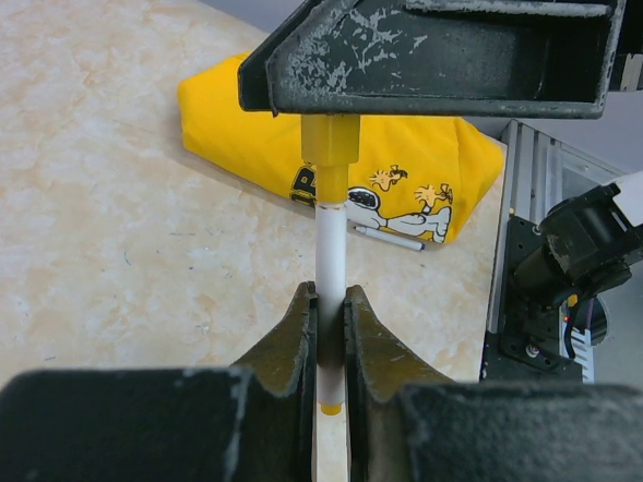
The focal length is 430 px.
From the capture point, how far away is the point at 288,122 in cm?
47.8

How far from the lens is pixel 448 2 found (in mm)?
94

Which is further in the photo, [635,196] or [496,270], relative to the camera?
[496,270]

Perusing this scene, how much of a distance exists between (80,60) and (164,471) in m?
0.61

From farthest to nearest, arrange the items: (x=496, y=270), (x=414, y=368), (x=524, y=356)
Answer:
(x=496, y=270) → (x=524, y=356) → (x=414, y=368)

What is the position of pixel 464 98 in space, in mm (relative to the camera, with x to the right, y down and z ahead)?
(34, -34, 101)

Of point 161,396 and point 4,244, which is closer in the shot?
point 161,396

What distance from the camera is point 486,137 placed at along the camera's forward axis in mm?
572

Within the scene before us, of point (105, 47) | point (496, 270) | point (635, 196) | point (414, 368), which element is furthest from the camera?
point (105, 47)

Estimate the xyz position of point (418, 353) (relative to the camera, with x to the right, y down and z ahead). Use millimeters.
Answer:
(97, 112, 421)

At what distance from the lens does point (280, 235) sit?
1.490ft

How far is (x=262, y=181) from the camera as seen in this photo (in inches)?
18.26

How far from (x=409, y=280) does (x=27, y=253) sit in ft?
1.20

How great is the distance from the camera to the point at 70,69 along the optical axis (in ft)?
1.65

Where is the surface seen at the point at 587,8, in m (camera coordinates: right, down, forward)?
(0.061, -0.053, 0.095)

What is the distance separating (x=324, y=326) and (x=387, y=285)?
336mm

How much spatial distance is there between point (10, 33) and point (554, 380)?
72.9 cm

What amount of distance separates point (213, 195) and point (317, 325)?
0.36 metres

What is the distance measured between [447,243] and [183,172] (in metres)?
0.31

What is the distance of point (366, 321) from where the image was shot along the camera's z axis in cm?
10.8

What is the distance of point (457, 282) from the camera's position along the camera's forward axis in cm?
47.9

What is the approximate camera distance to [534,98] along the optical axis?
108 mm

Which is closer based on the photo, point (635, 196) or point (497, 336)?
point (635, 196)
